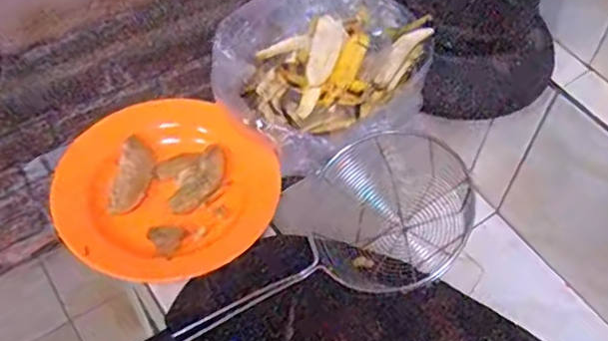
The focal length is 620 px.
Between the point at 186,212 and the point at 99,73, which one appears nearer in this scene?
the point at 186,212

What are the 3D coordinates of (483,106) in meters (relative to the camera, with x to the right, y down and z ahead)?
(0.205, -0.073, 0.693)

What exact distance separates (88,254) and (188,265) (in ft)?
0.287

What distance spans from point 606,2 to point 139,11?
843mm

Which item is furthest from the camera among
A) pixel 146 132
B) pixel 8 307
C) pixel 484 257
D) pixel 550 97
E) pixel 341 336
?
pixel 8 307

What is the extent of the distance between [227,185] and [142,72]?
70.7 centimetres

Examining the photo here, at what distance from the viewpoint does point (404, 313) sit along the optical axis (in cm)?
53.7

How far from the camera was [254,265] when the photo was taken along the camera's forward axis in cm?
55.7

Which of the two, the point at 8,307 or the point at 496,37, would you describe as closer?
the point at 496,37

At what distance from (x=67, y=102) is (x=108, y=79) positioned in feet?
0.286

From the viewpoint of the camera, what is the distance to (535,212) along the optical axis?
87.6cm

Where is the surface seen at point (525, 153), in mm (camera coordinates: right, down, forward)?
(309, -24, 845)

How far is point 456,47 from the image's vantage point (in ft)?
2.187

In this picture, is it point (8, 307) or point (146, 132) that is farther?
point (8, 307)

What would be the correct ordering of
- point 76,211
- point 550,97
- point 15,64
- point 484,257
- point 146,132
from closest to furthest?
point 76,211 < point 146,132 < point 550,97 < point 484,257 < point 15,64

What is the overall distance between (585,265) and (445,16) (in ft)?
1.354

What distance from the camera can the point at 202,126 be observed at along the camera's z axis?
0.648 meters

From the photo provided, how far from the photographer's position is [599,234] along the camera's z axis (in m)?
0.804

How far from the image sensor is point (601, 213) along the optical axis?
79.3cm

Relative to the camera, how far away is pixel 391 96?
65.3 centimetres

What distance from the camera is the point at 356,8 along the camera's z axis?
0.685 m

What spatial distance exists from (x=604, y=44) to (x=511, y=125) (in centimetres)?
16.4

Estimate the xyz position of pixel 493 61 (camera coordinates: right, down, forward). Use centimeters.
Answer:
(21.2, -12.2, 68.1)
